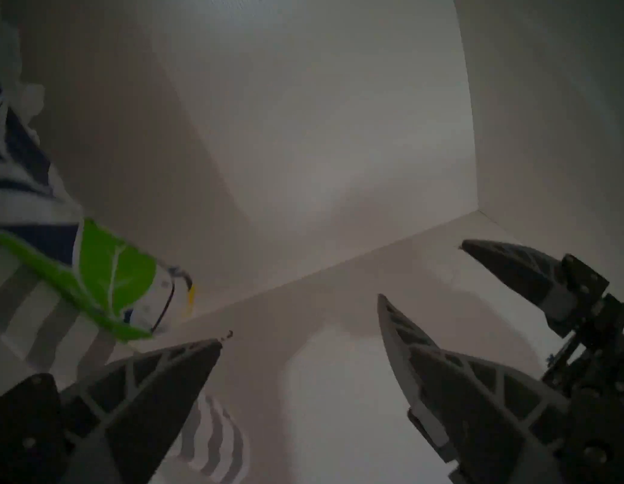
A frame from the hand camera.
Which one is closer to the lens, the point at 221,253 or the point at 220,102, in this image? the point at 220,102
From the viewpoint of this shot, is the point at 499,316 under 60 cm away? yes
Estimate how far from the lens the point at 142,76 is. 41.6 cm
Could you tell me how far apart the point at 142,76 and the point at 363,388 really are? 57.1 cm
